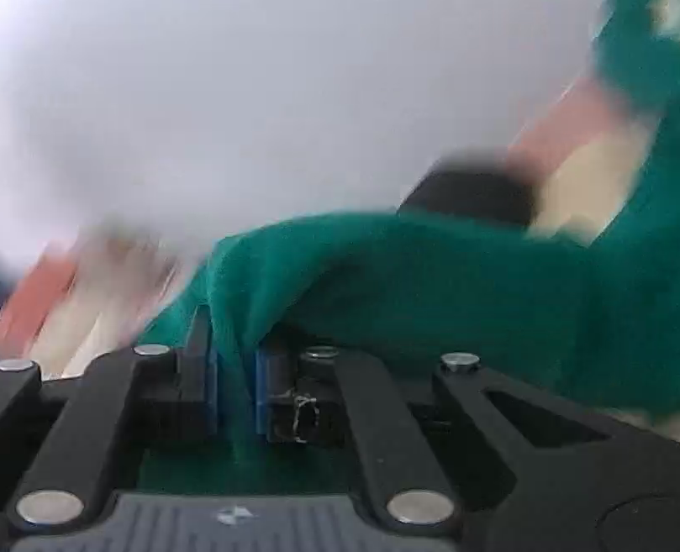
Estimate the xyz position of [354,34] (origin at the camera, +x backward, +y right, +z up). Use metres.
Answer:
(-1.650, 0.052, 0.661)

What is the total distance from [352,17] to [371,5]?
0.06 m

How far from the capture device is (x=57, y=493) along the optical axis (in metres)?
0.06

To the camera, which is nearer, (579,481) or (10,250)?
(579,481)

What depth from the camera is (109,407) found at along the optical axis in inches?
3.32

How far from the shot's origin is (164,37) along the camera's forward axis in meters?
1.63

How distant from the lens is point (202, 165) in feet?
5.93

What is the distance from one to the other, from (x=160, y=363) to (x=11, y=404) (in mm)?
30

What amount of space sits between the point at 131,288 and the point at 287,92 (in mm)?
743

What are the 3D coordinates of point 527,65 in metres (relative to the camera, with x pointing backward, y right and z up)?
(-1.686, 0.556, 0.581)

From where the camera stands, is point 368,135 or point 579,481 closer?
point 579,481

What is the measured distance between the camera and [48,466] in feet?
0.22

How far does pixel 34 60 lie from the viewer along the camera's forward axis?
162.9cm

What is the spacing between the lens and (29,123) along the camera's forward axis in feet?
5.64

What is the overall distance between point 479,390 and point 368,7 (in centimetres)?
169.2

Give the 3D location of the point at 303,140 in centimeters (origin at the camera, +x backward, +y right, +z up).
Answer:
(-178.7, -10.2, 39.0)

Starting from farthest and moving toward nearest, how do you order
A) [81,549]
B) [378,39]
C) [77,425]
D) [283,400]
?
[378,39] > [283,400] > [77,425] > [81,549]

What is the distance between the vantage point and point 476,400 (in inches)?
3.67

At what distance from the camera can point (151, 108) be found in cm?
172.3

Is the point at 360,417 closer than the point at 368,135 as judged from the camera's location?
Yes

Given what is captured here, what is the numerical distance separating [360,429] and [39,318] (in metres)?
1.68

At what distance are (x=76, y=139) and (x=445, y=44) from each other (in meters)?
1.13

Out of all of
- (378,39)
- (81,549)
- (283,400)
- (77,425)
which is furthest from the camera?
(378,39)
